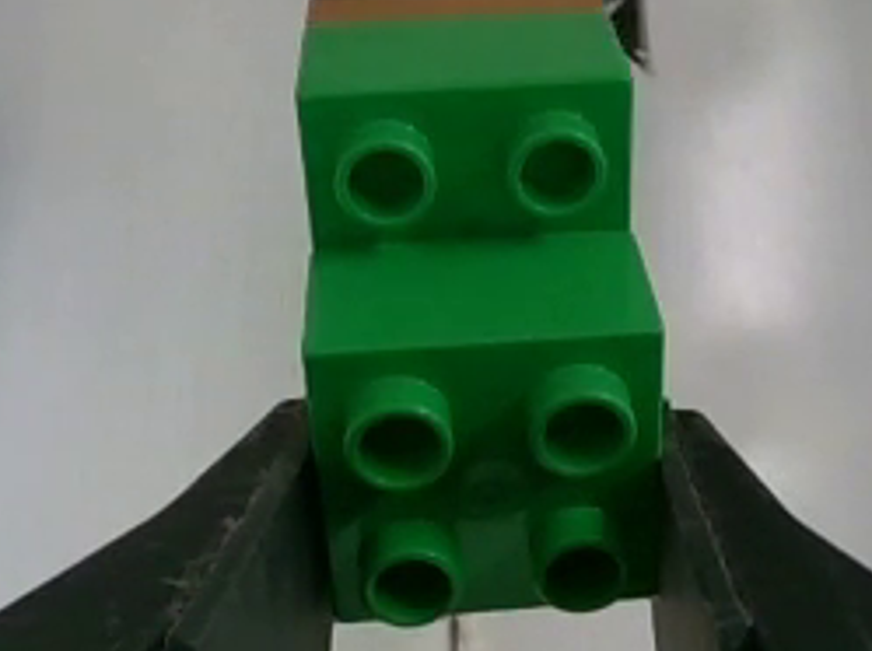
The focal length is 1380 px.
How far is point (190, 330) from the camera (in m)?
0.348
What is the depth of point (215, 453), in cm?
34.5
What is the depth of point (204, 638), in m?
0.087
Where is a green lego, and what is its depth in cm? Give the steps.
Location: (481, 306)
Opposite edges: (310, 314), (653, 300)
Span in the image = sqrt((653 - 310)^2 + (314 - 300)^2) = 343 px
Actual span: about 3.1 cm
Distance from the camera = focal length * actual span / span in the image = 1380 * 3.1 / 343 = 12.5 cm
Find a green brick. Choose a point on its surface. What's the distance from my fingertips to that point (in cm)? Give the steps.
Where the fingertips would meet: pixel (497, 445), depth: about 14.9 cm
Green brick: pixel (450, 124), depth: about 12.9 cm
Ahead = object depth - fingertip depth = 12.9 - 14.9 = -2.0 cm
Right of the fingertips: about -0.4 cm
Down from the fingertips: about -3.3 cm
Straight-line distance = sqrt(ahead^2 + right^2 + down^2) = sqrt((-2.0)^2 + (-0.4)^2 + (-3.3)^2) = 3.9 cm
